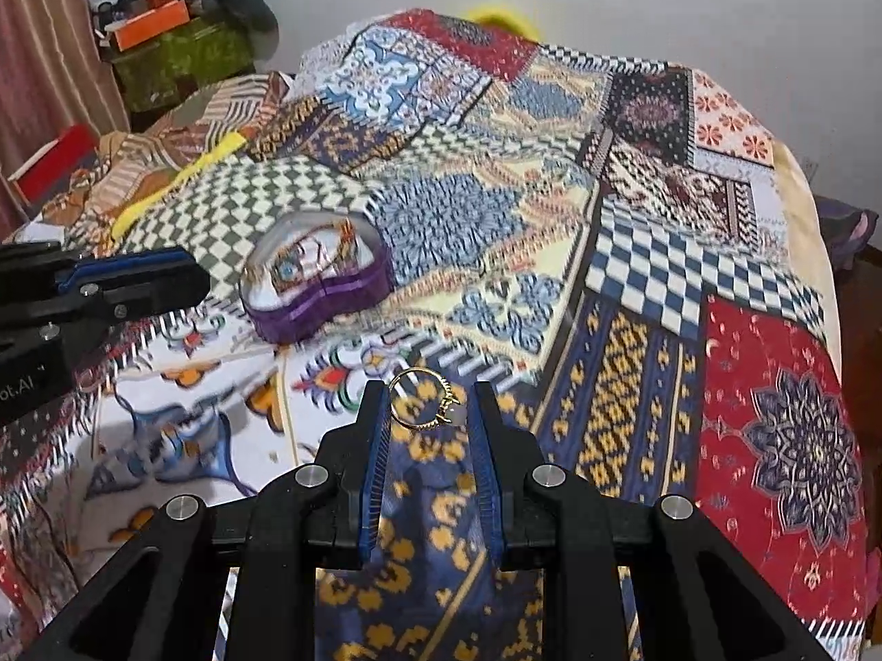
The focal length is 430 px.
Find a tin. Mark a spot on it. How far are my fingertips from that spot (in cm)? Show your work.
Where the fingertips would meet: at (425, 408), depth ≈ 12.9 cm
Tin: at (316, 284), depth ≈ 25.1 cm
Forward = object depth - fingertip depth = 25.1 - 12.9 = 12.2 cm
Right of the fingertips ≈ -6.4 cm
Down from the fingertips ≈ -4.1 cm
Distance = √(forward² + right² + down²) = √(12.2² + (-6.4)² + (-4.1)²) = 14.4 cm
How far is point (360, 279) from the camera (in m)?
0.259
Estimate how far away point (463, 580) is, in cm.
12.7
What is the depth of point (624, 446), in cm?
17.3
